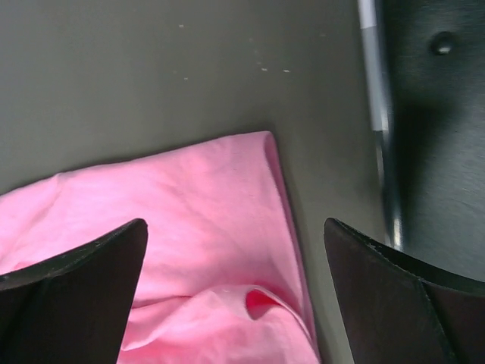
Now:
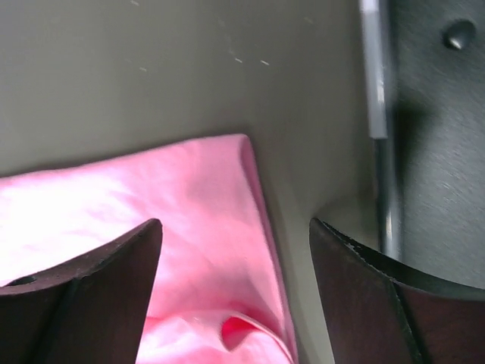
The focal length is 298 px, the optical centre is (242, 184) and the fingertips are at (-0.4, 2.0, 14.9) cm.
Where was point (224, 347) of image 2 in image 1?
[249, 316]
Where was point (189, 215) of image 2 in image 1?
[221, 202]
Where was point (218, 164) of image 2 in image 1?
[246, 156]
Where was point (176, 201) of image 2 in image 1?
[211, 190]
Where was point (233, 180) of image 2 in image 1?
[259, 171]
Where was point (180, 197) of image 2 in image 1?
[214, 186]
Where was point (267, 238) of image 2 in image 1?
[288, 223]
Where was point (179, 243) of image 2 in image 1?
[211, 228]
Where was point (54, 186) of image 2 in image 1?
[109, 178]
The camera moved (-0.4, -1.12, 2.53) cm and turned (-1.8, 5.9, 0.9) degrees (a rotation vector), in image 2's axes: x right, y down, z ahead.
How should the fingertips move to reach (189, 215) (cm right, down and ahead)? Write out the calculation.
In image 1: (221, 202)
Lens distortion: small
With the camera's turn undone = (221, 202) rotated by (1.8, -5.9, -0.9) degrees = (190, 193)
Parallax in y = 193 - 215 = -22 px
Pixels from centre = 193 - 184 = 9 px
Depth = (focal length × move down - pixels from centre × move ahead) / parallax = (298 × (-1.12) - 9 × 2.53) / (-22) = (-333.76 - 22.77) / (-22) = -356.53 / (-22) = 16.2 cm
Right of the camera = (x - centre x) × depth / focal length = (189 - 242) × 16.2 / 298 = -2.9 cm
Down from the camera = (y - centre y) × depth / focal length = (215 - 184) × 16.2 / 298 = 1.7 cm
From the fingertips = (right, down, depth) - fingertips = (-2.9, 1.7, 16.2) - (-0.4, 2.0, 14.9) = (-2.5, -0.3, 1.3) cm
If I closed now, would that point be between the fingertips? maybe
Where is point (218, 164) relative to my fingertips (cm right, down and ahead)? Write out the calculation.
In image 1: (246, 156)
Lens distortion: small
With the camera's turn undone = (246, 156) rotated by (1.8, -5.9, -0.9) degrees = (215, 147)
Parallax in y = 147 - 164 = -17 px
Pixels from centre = 147 - 184 = -37 px
Depth = (focal length × move down - pixels from centre × move ahead) / parallax = (298 × (-1.12) - (-37) × 2.53) / (-17) = (-333.76 - (-93.61)) / (-17) = -240.15 / (-17) = 14.1 cm
Right of the camera = (x - centre x) × depth / focal length = (218 - 242) × 14.1 / 298 = -1.1 cm
Down from the camera = (y - centre y) × depth / focal length = (164 - 184) × 14.1 / 298 = -0.9 cm
From the fingertips = (right, down, depth) - fingertips = (-1.1, -0.9, 14.1) - (-0.4, 2.0, 14.9) = (-0.7, -2.9, -0.8) cm
If I closed now, would that point be between the fingertips? no
